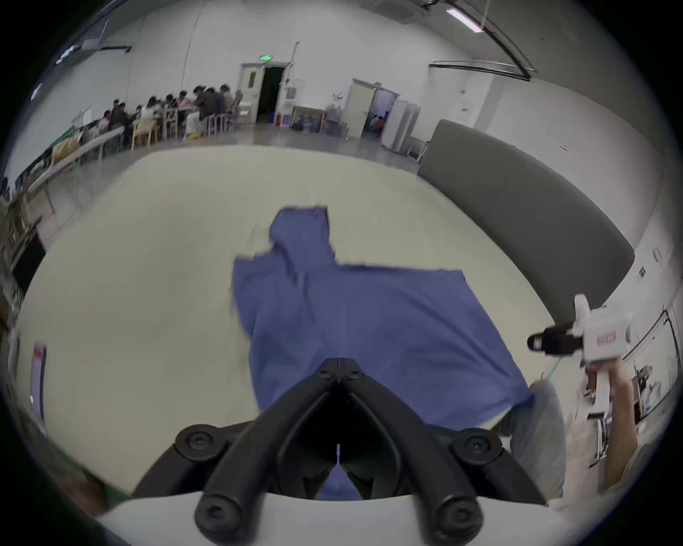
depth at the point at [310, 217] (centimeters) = 52.4
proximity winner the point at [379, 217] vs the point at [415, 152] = point at [379, 217]
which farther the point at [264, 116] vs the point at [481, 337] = point at [264, 116]
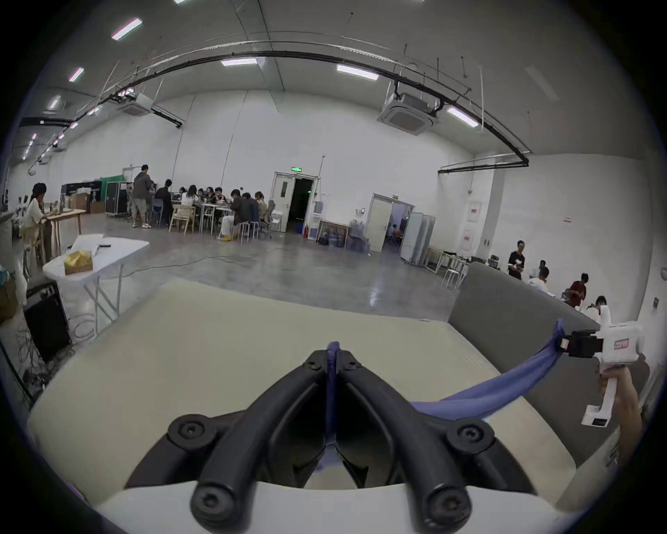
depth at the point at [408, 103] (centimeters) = 258.0
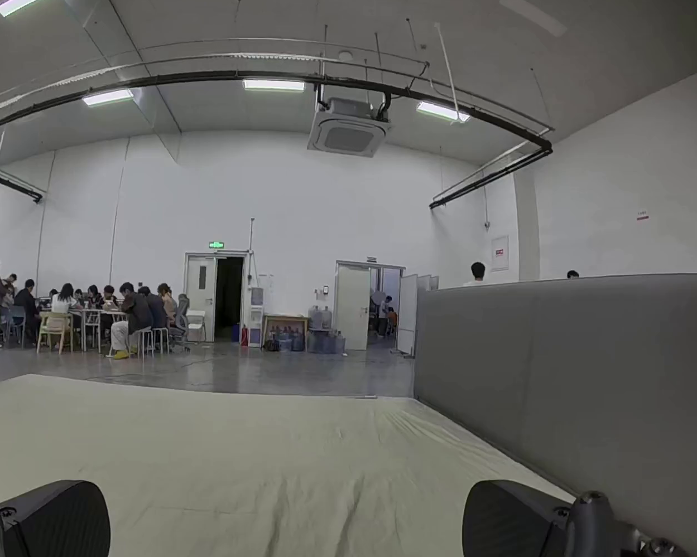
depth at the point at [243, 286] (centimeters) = 705.0
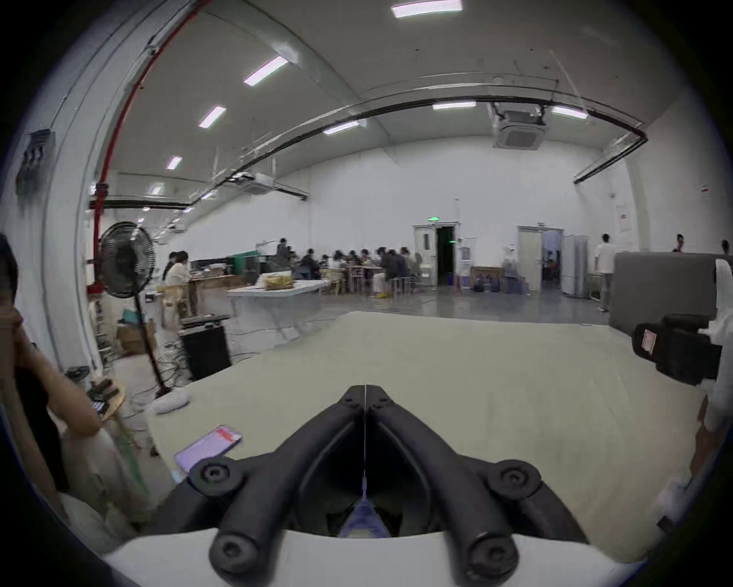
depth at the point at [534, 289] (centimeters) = 580.9
